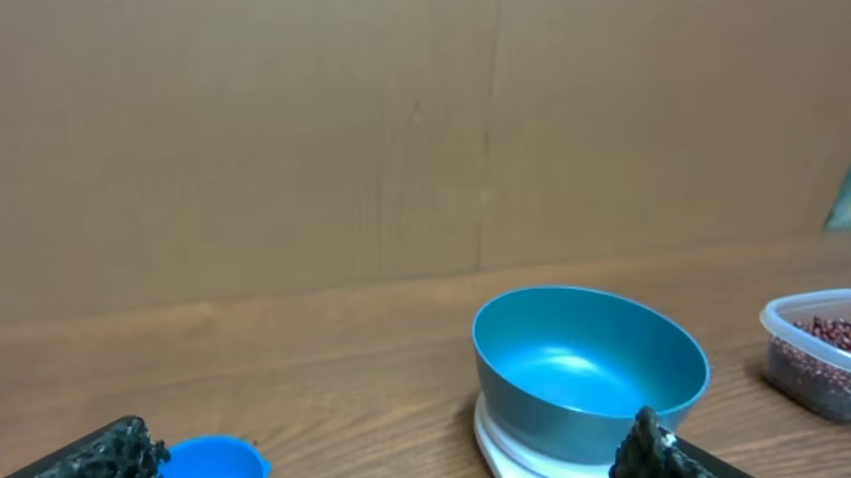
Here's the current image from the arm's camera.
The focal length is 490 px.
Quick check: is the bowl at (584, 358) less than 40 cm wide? Yes
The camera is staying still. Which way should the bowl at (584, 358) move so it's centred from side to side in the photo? Left
